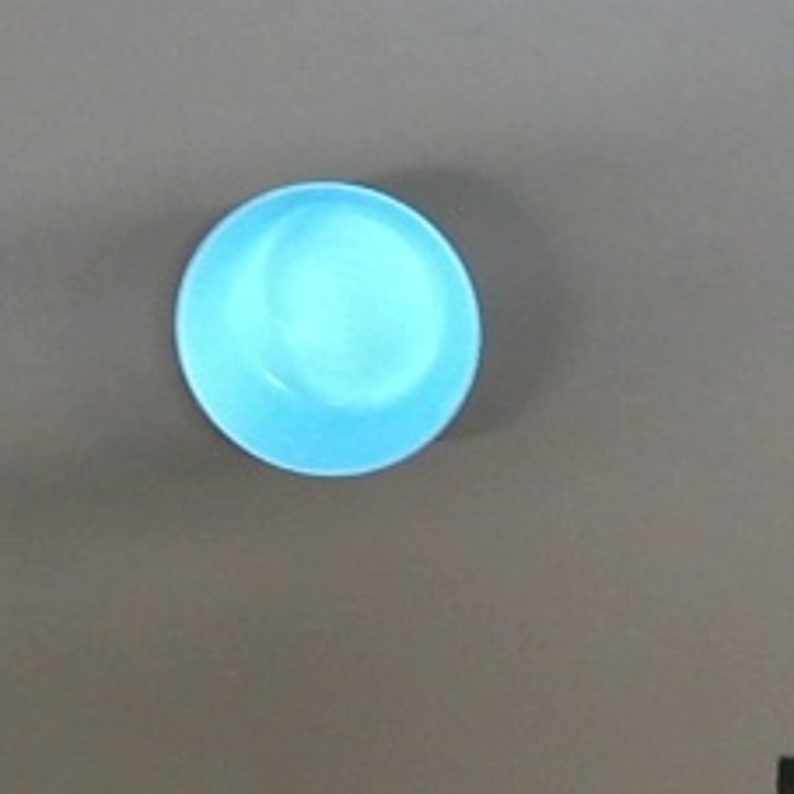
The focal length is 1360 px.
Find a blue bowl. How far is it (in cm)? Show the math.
Pixel: (327, 313)
Opposite edges: (222, 222), (434, 434)
Apparent size = √((434 - 222)² + (434 - 222)²) = 300 px
Physical size ≈ 12.3 cm
Distance from the camera = focal length · physical size / apparent size = 1360 · 12.3 / 300 = 55.8 cm
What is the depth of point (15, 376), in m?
0.591
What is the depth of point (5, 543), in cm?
60.8
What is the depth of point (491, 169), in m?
0.569
